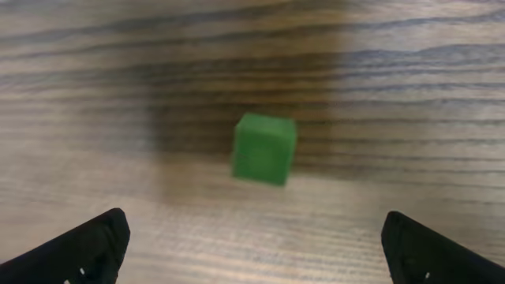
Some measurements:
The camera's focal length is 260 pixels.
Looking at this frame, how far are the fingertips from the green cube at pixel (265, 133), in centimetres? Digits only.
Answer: 3.7
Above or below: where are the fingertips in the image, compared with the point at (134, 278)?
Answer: above
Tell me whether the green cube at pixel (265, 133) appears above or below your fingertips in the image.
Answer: above
